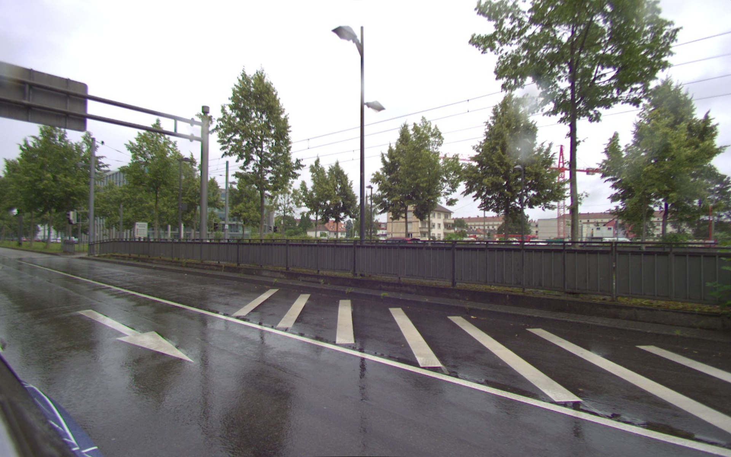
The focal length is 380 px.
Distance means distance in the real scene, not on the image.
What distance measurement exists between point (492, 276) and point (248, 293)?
27.8 feet

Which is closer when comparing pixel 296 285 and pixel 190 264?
pixel 296 285

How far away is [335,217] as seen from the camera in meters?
43.5

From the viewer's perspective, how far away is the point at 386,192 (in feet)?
116

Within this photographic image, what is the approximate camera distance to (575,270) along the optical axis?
6476 millimetres

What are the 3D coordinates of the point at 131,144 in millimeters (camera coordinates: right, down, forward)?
(-11676, -4121, 19381)

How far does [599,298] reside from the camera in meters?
6.32

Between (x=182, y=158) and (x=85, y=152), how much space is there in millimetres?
18697

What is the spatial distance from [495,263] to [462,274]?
2.34ft

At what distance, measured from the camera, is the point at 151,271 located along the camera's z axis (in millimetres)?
16977

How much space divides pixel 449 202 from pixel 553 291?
569 inches

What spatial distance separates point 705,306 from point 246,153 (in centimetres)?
1220

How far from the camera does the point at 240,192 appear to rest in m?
56.0

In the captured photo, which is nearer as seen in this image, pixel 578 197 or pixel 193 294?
pixel 578 197

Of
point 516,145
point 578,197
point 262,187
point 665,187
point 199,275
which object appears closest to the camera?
point 578,197

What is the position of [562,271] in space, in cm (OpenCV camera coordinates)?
(352, 75, 659)

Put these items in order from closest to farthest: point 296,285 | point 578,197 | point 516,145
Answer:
1. point 578,197
2. point 296,285
3. point 516,145

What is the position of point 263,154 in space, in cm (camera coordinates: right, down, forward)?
(-346, -255, 1359)

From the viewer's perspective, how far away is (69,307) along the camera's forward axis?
27.0 feet

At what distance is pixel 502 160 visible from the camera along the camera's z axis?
27.8 meters

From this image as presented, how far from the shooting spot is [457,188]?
20.9 metres

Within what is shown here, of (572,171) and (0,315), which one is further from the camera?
(0,315)

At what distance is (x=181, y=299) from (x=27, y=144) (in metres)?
28.0
